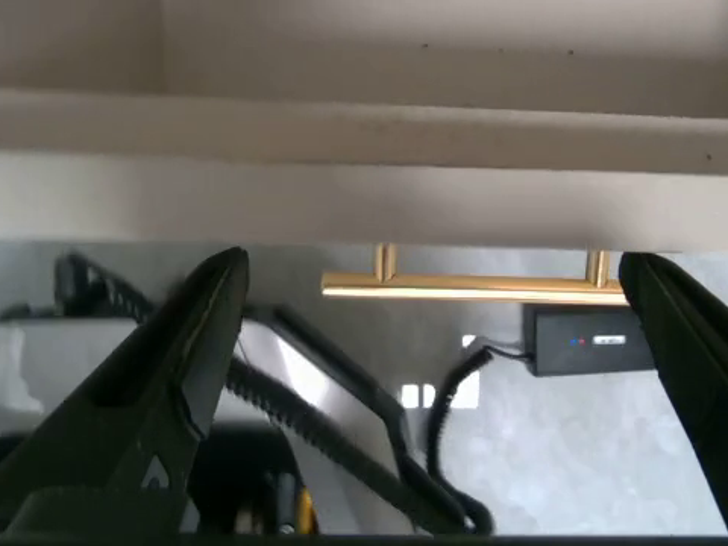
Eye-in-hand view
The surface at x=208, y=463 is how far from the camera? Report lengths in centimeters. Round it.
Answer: 48 centimeters, roughly.
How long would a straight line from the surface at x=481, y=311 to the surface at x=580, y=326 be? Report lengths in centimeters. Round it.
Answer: Straight line: 14 centimeters.
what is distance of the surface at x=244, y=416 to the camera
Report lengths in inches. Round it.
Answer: Somewhere near 18 inches.
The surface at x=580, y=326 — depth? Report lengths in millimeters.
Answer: I'd estimate 688 millimeters.
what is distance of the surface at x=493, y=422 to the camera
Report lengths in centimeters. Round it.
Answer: It's roughly 78 centimeters from the lens.
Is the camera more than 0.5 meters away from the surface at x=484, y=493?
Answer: yes
